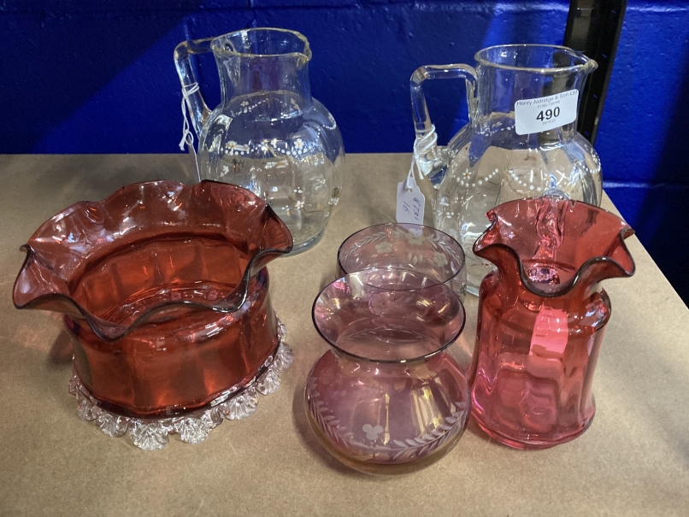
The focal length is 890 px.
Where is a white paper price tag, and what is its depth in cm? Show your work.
Location: (545, 112)
Edge pixels: (515, 122), (578, 99)
Apparent span = √((578 − 515)² + (122 − 99)²) = 67 px
Physical span ≈ 4.9 cm
Distance from the camera = focal length × physical span ÷ apparent span = 890 × 4.9 ÷ 67 = 65.1 cm
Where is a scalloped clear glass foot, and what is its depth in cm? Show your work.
Location: (191, 420)
Edge pixels: (82, 420), (279, 384)
Apparent span = √((279 − 82)² + (420 − 384)²) = 200 px
Physical span ≈ 13.1 cm
Distance from the camera = focal length × physical span ÷ apparent span = 890 × 13.1 ÷ 200 = 58.3 cm
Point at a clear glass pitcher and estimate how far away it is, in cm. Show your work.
Location: (506, 138)
Edge pixels: (450, 234), (561, 48)
Apparent span = √((561 − 450)² + (234 − 48)²) = 217 px
Physical span ≈ 16.7 cm
Distance from the camera = focal length × physical span ÷ apparent span = 890 × 16.7 ÷ 217 = 68.5 cm
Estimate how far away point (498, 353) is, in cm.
57.0
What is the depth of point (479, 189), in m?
0.702
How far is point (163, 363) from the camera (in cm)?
55.3
